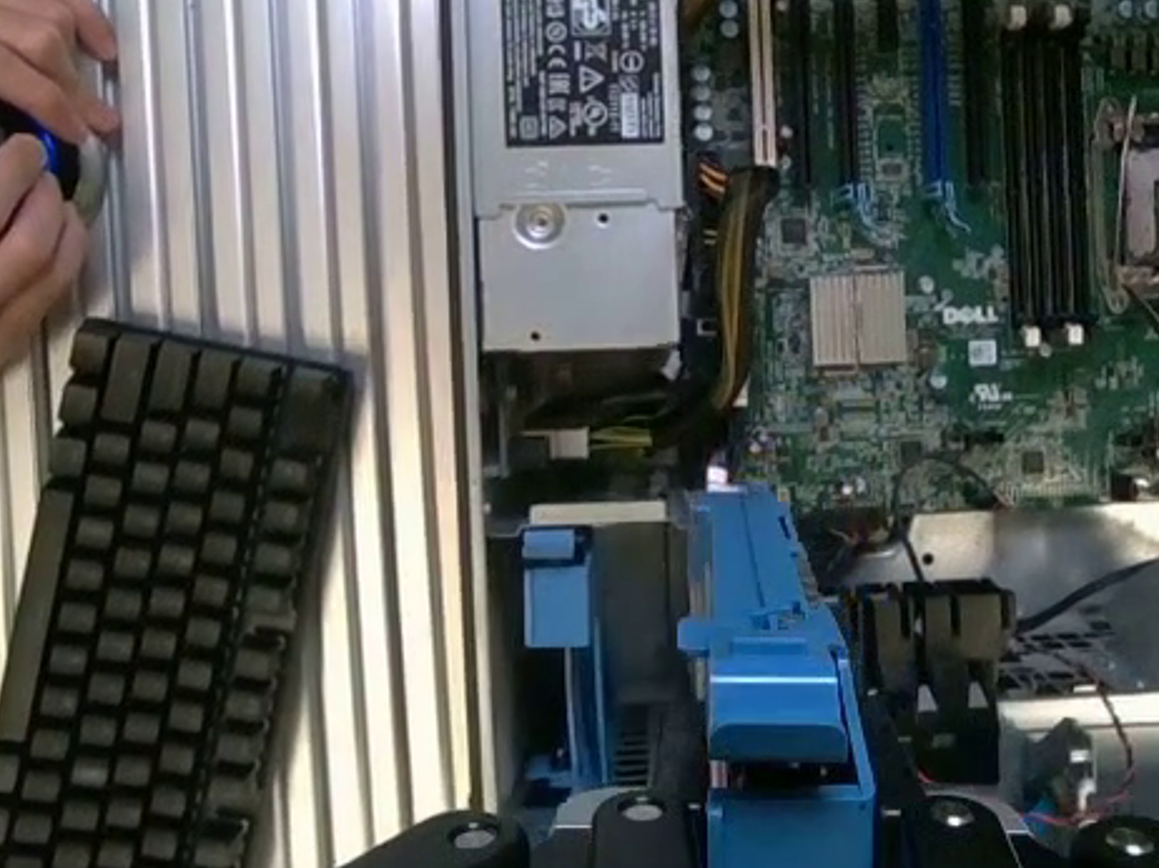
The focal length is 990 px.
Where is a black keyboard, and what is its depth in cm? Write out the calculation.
Position in the image: (146, 643)
Opposite edges: (16, 626), (281, 685)
Span in the image = sqrt((281 - 16)^2 + (685 - 626)^2) = 271 px
Real span ≈ 12.5 cm
Depth = focal length * real span / span in the image = 990 * 12.5 / 271 = 45.7 cm
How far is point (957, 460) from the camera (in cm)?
47.2
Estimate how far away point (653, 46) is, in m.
0.315
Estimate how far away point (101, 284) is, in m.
0.475
